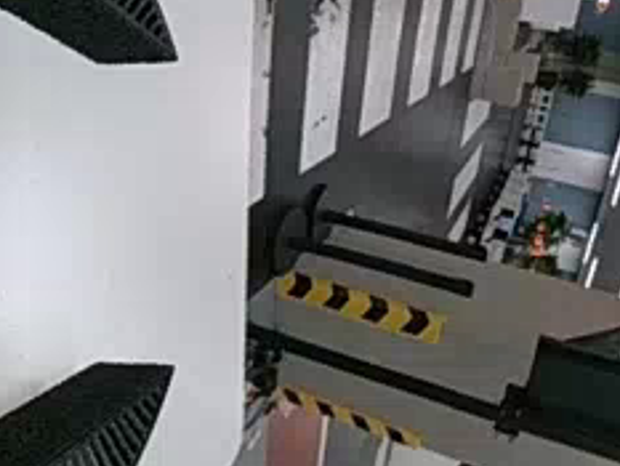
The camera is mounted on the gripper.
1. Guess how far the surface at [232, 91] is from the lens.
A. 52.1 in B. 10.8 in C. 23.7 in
C.
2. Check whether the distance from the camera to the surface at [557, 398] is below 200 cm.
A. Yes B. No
A.
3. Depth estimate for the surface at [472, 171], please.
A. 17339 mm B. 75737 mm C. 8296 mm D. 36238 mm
C.
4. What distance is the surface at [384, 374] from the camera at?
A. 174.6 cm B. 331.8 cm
A.
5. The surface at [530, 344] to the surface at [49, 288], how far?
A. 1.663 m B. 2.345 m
B.
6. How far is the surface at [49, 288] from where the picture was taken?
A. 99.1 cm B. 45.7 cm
B.
